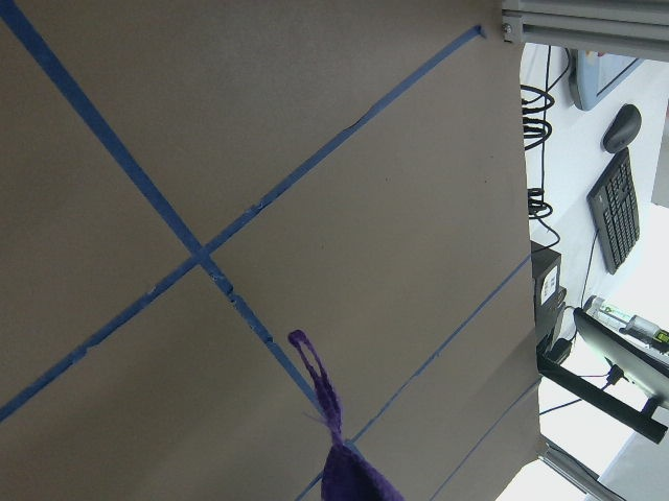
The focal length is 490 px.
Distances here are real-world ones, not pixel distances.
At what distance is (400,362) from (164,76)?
46.7cm

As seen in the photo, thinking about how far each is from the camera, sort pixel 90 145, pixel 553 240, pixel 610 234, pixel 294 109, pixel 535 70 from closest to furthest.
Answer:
1. pixel 90 145
2. pixel 294 109
3. pixel 535 70
4. pixel 553 240
5. pixel 610 234

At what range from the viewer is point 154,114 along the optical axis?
0.310 m

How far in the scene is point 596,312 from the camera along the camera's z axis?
1.363 m

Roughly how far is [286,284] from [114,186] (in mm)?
182

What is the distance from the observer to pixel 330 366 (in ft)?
1.792

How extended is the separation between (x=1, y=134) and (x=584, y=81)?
82.5 cm

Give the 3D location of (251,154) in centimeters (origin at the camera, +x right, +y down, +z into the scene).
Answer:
(-6.3, -7.5, 36.8)

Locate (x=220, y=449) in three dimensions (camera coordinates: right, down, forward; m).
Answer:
(-0.114, 0.196, 0.484)

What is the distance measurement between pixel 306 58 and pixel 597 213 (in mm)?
979

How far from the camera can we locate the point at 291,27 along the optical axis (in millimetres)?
346

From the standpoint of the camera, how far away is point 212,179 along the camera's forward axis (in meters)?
0.355

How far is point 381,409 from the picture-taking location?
0.664m

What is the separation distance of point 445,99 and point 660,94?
90.2 cm

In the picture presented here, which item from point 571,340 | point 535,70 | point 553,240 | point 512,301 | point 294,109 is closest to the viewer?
point 294,109

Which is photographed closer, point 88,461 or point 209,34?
point 209,34

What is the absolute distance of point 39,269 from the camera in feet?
0.996

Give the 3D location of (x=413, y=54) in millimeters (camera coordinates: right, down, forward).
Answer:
(70, -176, 431)

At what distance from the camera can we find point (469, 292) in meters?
0.686

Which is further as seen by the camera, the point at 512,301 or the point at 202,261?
the point at 512,301

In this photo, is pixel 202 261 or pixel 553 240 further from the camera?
pixel 553 240

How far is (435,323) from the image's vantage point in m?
0.659

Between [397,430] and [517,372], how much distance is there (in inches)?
13.96
